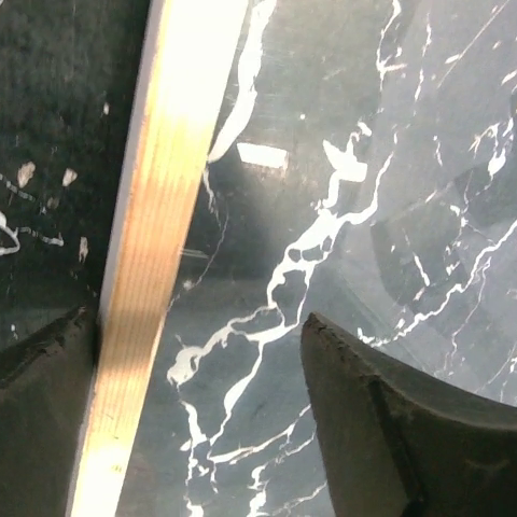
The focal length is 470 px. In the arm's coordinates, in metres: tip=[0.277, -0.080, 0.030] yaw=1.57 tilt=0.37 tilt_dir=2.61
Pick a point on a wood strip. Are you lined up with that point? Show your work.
Wood strip: at (193, 26)
Spot straight below the gripper: (190, 291)
Offset right in the picture ≈ -0.002 m
Offset up in the picture ≈ 0.085 m
Picture right, in the arm's axes = (cos(yaw), sin(yaw)) = (cos(1.57), sin(1.57)) = (0.001, 1.000)
Picture up, in the arm's axes = (-sin(yaw), cos(yaw)) = (-1.000, 0.001)
Move = offset right * picture right + offset up * picture up = -0.002 * (0.001, 1.000) + 0.085 * (-1.000, 0.001) = (-0.085, -0.002) m
New position = tip + move = (0.277, -0.080) + (-0.085, -0.002) = (0.192, -0.082) m
Length of the move = sqrt((-0.085)^2 + (-0.002)^2) = 0.085 m
Lined up (within 0.02 m)? 0.085 >= 0.02, so no
